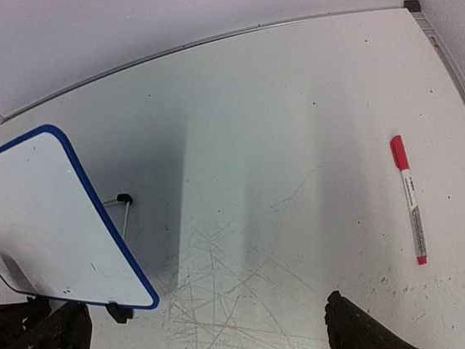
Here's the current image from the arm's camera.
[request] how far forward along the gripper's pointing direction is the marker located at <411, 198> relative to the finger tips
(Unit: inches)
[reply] About 5.8 in along the axis.
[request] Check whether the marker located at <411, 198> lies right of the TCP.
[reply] Yes
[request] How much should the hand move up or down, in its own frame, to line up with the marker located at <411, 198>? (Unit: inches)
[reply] The gripper should go 1.6 in down.
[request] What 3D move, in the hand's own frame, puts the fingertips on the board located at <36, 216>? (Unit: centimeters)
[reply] Move 16.8 cm to the left, 5.9 cm down and 14.3 cm forward.
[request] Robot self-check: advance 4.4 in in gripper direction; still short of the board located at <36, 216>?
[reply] Yes
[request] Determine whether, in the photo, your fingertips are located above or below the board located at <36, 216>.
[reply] In the photo, the fingertips are below the board located at <36, 216>.
